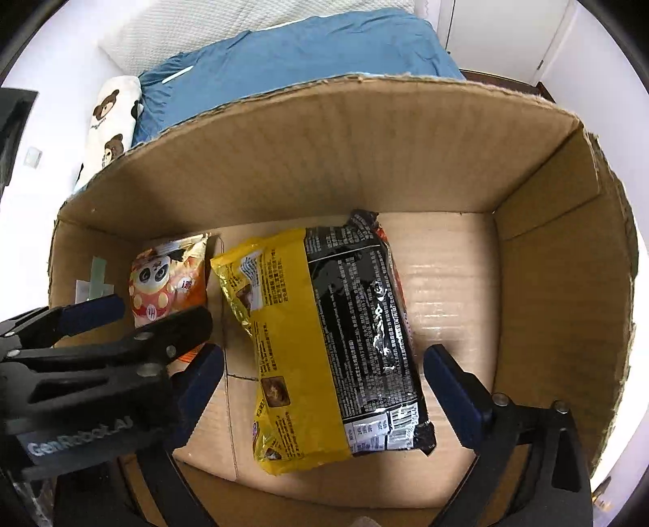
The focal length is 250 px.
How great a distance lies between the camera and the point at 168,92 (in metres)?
0.679

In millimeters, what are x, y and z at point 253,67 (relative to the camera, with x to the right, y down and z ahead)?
(-238, -694, 603)

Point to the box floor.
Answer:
(450, 292)

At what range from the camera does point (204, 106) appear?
621 millimetres

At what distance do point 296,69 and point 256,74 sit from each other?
0.139 metres

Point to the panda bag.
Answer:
(166, 280)

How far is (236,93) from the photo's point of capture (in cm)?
60.0

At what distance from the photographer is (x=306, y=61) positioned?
0.563 metres

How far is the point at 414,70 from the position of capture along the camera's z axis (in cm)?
48.0

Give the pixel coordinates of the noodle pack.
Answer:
(324, 333)

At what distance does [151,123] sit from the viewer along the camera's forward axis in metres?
0.670

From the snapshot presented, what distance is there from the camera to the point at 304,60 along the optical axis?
1.856 ft

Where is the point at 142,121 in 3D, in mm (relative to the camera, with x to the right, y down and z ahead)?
(-738, -619, 668)

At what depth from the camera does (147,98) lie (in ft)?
2.221
